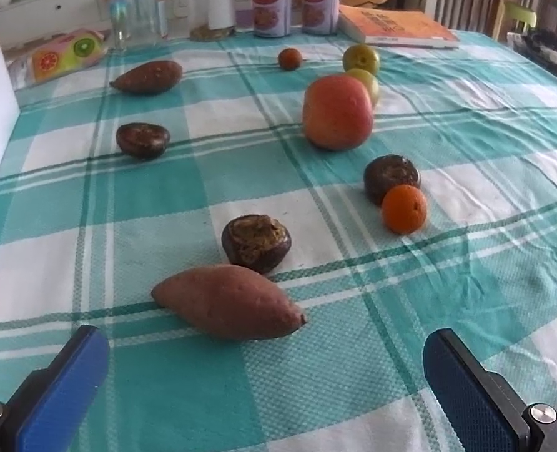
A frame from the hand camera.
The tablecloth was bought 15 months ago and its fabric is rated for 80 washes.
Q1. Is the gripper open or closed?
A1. The gripper is open.

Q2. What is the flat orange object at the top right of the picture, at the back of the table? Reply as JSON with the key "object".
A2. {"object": "book"}

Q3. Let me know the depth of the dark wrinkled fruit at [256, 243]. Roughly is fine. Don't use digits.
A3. Two hundred thirty-two millimetres

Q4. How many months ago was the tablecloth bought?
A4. The tablecloth was bought 15 months ago.

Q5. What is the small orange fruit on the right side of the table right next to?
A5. It is right next to a dark brown, round fruit.

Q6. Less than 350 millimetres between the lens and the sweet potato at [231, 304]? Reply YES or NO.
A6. YES

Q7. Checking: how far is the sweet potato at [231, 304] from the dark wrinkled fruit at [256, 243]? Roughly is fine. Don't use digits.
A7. Fifty-three millimetres

